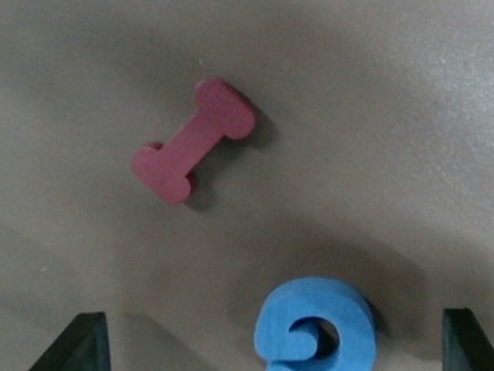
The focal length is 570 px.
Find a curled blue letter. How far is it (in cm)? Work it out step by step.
Position in the image: (314, 340)
Edges: (254, 340), (375, 340)
Span in pixels = 375 - 254 = 121 px
Actual span ≈ 3.1 cm
Depth = focal length * actual span / span in pixels = 570 * 3.1 / 121 = 14.6 cm
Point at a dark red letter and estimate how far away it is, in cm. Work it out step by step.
Position in the image: (194, 142)
Edges: (151, 188), (240, 92)
Span in pixels = sqrt((240 - 151)^2 + (188 - 92)^2) = 131 px
Actual span ≈ 3.3 cm
Depth = focal length * actual span / span in pixels = 570 * 3.3 / 131 = 14.4 cm
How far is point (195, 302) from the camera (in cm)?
15.3
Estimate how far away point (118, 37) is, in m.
0.144
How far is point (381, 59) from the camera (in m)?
0.143
